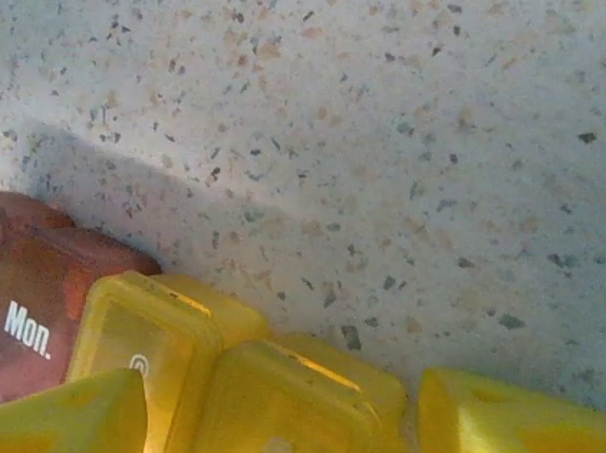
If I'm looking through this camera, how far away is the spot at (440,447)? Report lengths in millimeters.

87 mm

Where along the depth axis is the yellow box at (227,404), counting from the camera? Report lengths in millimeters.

90 mm

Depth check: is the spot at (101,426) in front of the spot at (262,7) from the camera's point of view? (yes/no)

yes

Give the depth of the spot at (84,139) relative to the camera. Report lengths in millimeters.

138 mm

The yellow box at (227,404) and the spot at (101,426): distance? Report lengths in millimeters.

22 mm

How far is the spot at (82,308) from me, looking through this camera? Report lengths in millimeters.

105 mm

